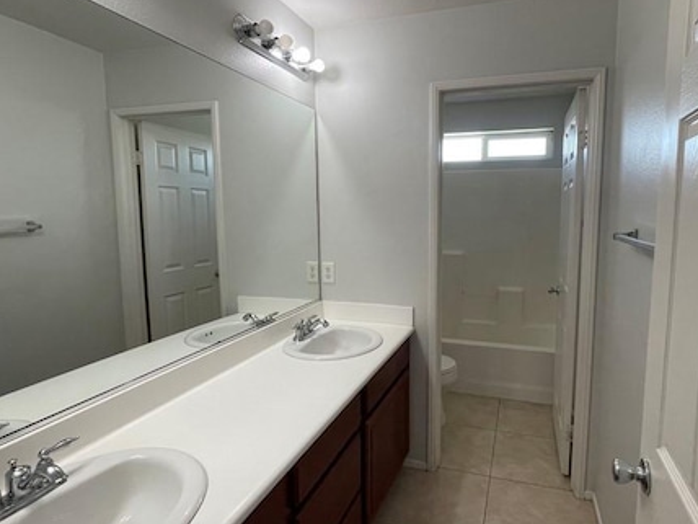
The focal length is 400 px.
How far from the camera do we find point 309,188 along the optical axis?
2193 millimetres

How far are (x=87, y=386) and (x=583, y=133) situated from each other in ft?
7.15

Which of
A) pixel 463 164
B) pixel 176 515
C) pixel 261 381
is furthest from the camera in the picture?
pixel 463 164

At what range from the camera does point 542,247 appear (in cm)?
327

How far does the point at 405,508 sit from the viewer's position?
1930 millimetres

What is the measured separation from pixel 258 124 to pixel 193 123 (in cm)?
37

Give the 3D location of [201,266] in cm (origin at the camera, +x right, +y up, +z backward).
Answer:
(-54, -1, -162)

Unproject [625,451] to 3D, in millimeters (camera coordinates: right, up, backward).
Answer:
(994, -674, -1321)

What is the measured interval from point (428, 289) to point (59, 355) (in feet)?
4.82

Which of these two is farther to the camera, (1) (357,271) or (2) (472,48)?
(1) (357,271)

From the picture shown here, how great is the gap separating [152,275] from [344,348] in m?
1.02

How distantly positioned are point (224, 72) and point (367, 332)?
1.30 meters

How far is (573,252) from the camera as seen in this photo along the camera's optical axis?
1884 millimetres

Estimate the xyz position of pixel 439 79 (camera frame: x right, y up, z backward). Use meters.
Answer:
(0.46, 0.90, -1.90)

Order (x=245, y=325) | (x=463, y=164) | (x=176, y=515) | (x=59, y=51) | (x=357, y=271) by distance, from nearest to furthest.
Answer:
(x=176, y=515), (x=59, y=51), (x=245, y=325), (x=357, y=271), (x=463, y=164)

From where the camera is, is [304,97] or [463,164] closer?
[304,97]

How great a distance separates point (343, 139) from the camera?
214cm

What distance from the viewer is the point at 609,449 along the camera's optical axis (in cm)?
158

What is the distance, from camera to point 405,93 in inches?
77.7

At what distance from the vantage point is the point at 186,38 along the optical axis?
1450 mm

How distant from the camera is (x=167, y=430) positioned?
1.22 m

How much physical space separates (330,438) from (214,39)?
4.86 ft

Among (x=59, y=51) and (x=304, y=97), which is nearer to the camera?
(x=59, y=51)
